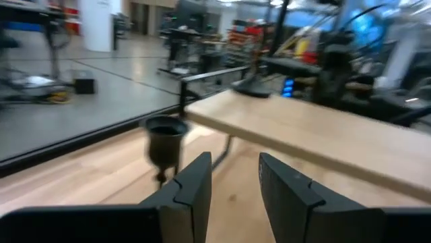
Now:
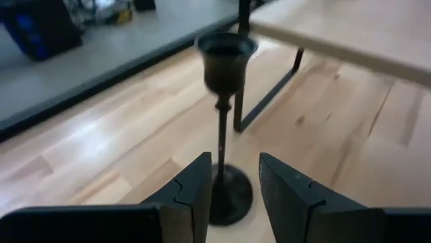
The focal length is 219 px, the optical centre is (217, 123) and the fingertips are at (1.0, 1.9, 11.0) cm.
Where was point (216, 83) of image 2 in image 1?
[157, 157]
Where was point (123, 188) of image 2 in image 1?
out of view
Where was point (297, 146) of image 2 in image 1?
[232, 222]
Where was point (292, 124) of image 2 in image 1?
[226, 201]
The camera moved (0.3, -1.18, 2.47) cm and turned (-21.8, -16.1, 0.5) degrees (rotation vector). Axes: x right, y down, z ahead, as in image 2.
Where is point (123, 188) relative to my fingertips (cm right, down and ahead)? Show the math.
Match in image 1: out of view, so can't triangulate
Depth ≈ 24.2 cm
Right of the camera = (x − centre x) × depth ÷ focal length = (123 − 217) × 24.2 ÷ 219 = -10.4 cm
Down from the camera = (y − centre y) × depth ÷ focal length = (188 − 123) × 24.2 ÷ 219 = 7.2 cm
Offset = (right, down, depth) − fingertips = (-10.4, 7.2, 24.2) − (1.0, 1.9, 11.0) = (-11.4, 5.3, 13.2) cm
Between the fingers? no
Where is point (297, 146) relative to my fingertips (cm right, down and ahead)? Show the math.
Match in image 1: (232, 222)
Lens distortion: small
Without the rotation = (232, 222) rotated by (21.8, 16.1, -0.5) degrees = (294, 135)
Shift in y = 135 − 146 = -11 px
Pixels from centre = 135 − 123 = 12 px
Depth = (focal length × move down − pixels from centre × move ahead) ÷ shift = (219 × (-1.18) − 12 × 2.47) ÷ (-11) = (-258.42 − 29.64) ÷ (-11) = -288.06 ÷ (-11) = 26.2 cm
Right of the camera = (x − centre x) × depth ÷ focal length = (297 − 217) × 26.2 ÷ 219 = 9.6 cm
Down from the camera = (y − centre y) × depth ÷ focal length = (146 − 123) × 26.2 ÷ 219 = 2.8 cm
Offset = (right, down, depth) − fingertips = (9.6, 2.8, 26.2) − (1.0, 1.9, 11.0) = (8.6, 0.9, 15.2) cm
Between the fingers? no
